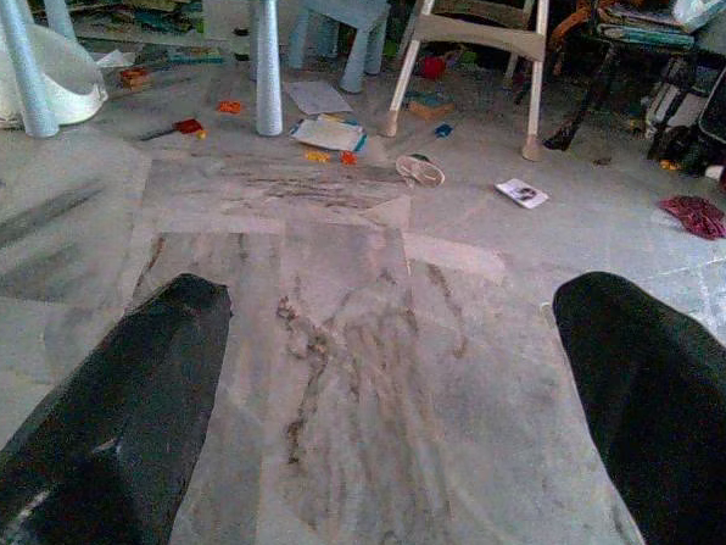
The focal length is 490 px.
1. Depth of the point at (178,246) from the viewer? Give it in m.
1.132 m.
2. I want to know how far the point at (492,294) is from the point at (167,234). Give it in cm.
That's roughly 78.2 cm.
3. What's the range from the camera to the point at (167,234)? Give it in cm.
115.7 cm or so.
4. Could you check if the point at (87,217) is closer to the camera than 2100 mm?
Yes.
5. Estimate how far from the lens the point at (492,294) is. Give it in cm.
117.7 cm.
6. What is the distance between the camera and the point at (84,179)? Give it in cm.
About 126.2 cm.
